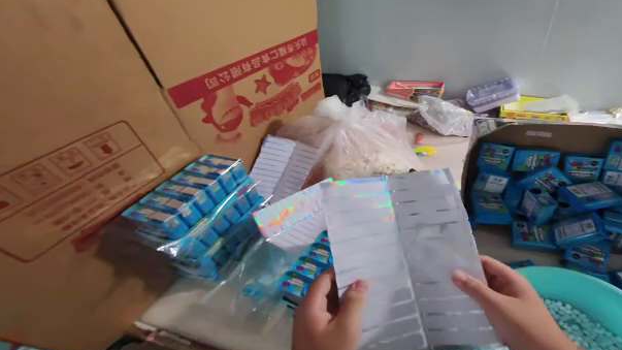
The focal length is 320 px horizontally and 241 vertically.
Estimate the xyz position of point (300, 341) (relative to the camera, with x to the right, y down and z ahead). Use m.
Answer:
(-0.005, 0.203, 0.334)

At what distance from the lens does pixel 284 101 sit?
3.063 ft

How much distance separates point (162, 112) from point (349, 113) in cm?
43.0

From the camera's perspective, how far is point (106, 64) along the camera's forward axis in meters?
0.518

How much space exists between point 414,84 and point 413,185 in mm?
989

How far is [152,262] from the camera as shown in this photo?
0.783 meters

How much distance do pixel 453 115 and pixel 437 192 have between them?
0.765 meters

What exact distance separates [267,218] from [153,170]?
0.250 meters

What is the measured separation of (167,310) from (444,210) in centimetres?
68.0

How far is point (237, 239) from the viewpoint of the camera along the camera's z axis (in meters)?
0.832

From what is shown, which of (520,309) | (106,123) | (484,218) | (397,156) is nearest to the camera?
(520,309)

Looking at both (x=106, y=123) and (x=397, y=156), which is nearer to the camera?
(x=106, y=123)

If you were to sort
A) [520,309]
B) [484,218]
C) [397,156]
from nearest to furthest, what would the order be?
[520,309], [484,218], [397,156]

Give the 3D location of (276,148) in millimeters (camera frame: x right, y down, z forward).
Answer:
(-88, -99, 942)

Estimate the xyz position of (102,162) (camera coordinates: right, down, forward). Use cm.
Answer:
(-30.6, -2.9, 58.5)

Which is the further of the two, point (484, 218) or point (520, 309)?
point (484, 218)

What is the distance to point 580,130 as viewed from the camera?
0.591 metres

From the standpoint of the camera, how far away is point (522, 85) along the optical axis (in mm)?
991

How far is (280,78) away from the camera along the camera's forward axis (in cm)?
86.4

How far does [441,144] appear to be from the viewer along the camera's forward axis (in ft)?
3.424

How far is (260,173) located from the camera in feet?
3.113

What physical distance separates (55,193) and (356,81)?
101.0 cm

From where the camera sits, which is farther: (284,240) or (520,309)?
(284,240)
